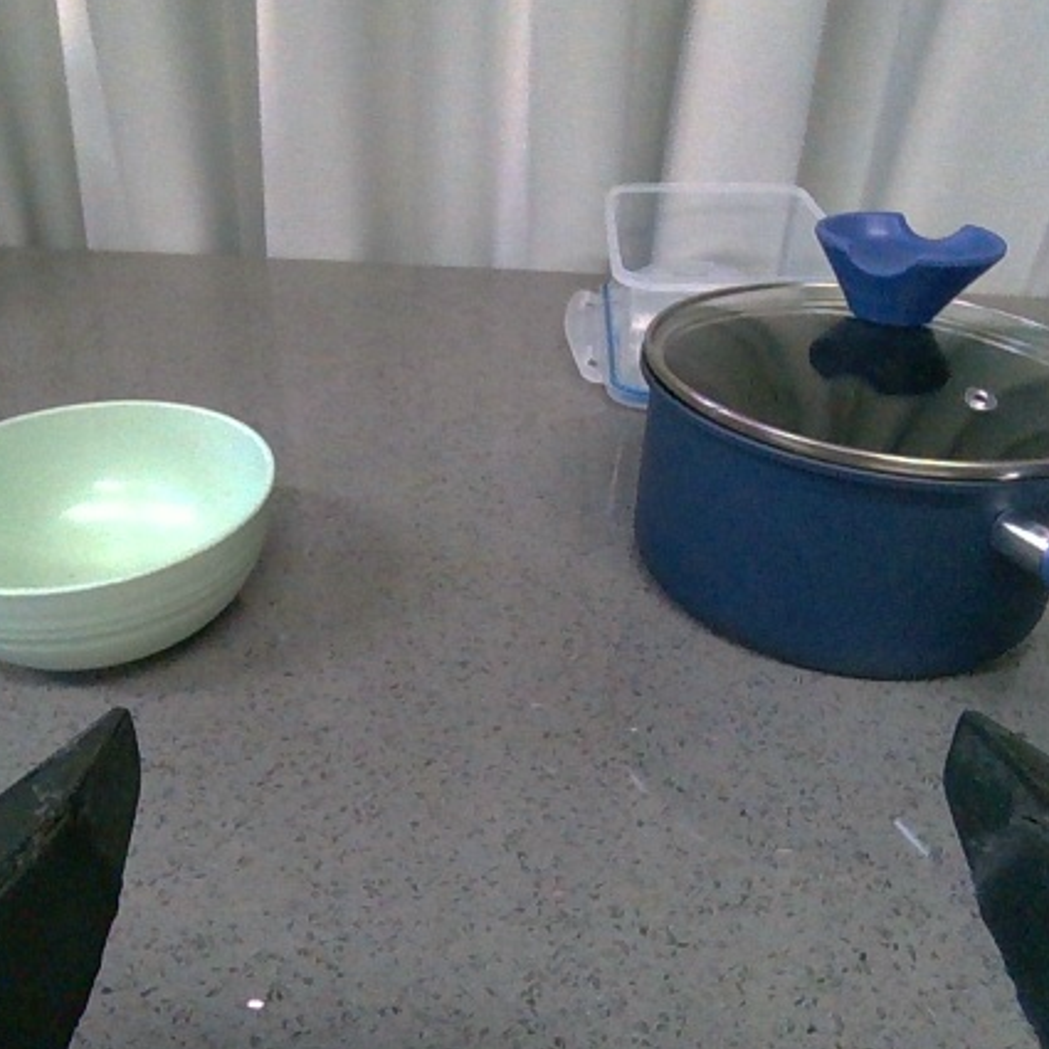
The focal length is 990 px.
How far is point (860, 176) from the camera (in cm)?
71.9
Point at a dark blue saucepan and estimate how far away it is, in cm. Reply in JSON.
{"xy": [867, 467], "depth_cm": 30.2}
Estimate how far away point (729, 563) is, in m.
0.353
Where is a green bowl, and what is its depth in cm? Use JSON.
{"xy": [77, 534], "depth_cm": 40.4}
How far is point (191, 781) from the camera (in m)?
0.306
